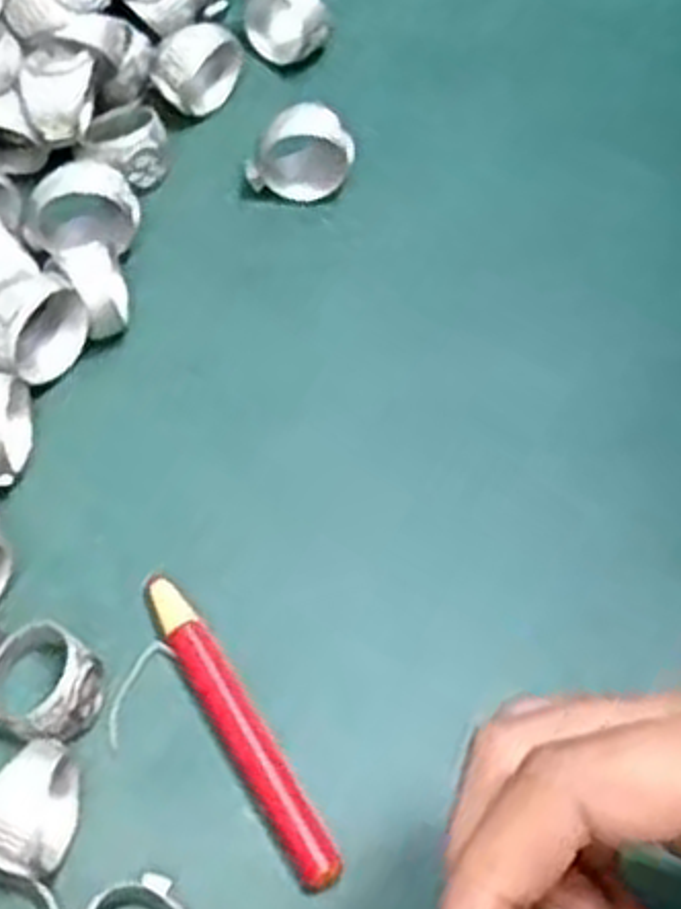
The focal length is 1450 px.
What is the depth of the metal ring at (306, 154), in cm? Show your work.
Opposite edges: (249, 160), (355, 159)
Physical size across the line of sight ≈ 2.8 cm
Apparent size = sqrt((355 - 249)^2 + (160 - 159)^2) = 106 px
Distance from the camera = focal length * physical size / apparent size = 1450 * 2.8 / 106 = 38.3 cm
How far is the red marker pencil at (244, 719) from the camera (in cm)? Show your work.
Opposite edges: (151, 578), (331, 888)
Physical size across the line of sight ≈ 7.8 cm
Apparent size = sqrt((331 - 151)^2 + (888 - 578)^2) = 358 px
Distance from the camera = focal length * physical size / apparent size = 1450 * 7.8 / 358 = 31.6 cm
